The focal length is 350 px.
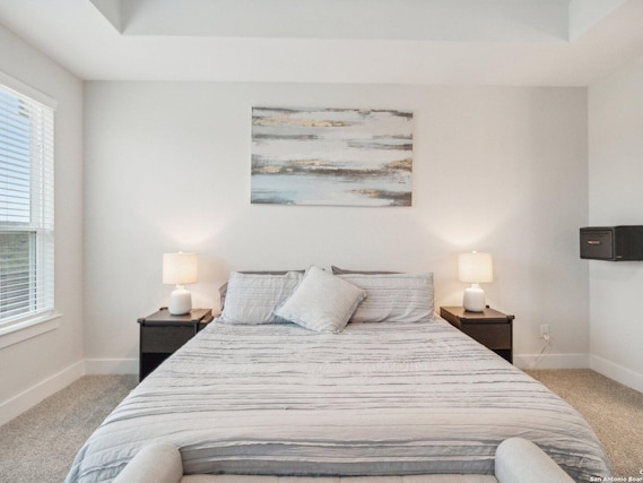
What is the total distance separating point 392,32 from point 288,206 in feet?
5.09

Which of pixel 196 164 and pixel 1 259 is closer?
pixel 1 259

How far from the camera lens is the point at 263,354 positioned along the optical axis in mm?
1836

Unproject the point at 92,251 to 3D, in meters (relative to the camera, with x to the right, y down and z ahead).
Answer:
(-2.02, 0.09, 3.09)

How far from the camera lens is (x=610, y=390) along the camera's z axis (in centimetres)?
270

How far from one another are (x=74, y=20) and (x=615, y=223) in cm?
431

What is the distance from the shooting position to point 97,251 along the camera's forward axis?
3.09m

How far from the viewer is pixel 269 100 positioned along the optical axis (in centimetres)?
311

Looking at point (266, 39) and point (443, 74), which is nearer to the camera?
point (266, 39)

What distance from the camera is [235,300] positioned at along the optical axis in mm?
2558

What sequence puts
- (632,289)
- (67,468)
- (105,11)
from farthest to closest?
1. (632,289)
2. (105,11)
3. (67,468)

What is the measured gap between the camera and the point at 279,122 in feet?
10.2

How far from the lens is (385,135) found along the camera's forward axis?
10.2 ft

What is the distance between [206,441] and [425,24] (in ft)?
9.01

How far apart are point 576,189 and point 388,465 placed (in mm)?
3181

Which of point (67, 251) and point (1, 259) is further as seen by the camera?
point (67, 251)

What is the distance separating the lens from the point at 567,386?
9.12 feet

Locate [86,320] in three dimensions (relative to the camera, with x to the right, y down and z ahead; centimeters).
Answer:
(-207, 70, 309)

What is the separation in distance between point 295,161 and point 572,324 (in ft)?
9.62

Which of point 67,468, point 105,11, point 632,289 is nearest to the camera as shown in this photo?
point 67,468

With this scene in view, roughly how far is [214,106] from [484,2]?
7.39 feet

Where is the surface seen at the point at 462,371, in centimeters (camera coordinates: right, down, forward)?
(65, 60, 159)

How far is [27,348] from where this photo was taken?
249cm
